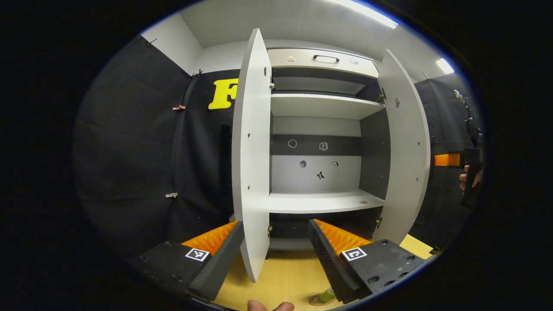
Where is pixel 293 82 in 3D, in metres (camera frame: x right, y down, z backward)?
(0.091, -0.433, -0.608)

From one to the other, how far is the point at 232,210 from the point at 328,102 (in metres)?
0.980

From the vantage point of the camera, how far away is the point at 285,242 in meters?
0.477

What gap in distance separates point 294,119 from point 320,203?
1.603 feet

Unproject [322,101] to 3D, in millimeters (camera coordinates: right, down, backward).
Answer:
(190, -256, -492)

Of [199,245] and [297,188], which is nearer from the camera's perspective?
[199,245]

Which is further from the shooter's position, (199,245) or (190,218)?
(190,218)

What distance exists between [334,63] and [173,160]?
1167 millimetres

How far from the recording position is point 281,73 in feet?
1.682

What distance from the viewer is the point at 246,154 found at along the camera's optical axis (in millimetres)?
229

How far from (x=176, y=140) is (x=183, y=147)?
85 millimetres

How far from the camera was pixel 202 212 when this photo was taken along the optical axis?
2.852 feet

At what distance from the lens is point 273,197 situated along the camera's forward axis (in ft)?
1.911

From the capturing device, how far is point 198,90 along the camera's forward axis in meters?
0.895

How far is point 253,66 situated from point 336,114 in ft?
1.761

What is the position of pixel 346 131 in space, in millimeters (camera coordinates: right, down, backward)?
(391, -165, -682)

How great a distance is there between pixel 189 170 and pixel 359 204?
1058 mm

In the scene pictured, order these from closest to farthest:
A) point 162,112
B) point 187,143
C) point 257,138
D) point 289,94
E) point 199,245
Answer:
point 199,245 → point 257,138 → point 289,94 → point 162,112 → point 187,143

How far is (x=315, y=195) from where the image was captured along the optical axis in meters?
0.609

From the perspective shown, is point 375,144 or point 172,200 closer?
point 375,144

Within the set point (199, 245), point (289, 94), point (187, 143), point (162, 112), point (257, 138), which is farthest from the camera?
point (187, 143)

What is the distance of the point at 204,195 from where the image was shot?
891 millimetres

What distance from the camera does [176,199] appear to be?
0.786 meters
